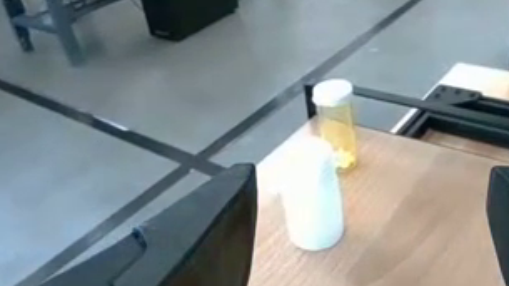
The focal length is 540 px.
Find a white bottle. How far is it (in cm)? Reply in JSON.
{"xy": [314, 208], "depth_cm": 30.4}
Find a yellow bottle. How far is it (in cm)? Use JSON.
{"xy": [332, 94], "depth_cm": 36.0}
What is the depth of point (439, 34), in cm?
290.8
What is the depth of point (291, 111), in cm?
240.3
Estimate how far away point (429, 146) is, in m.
0.40
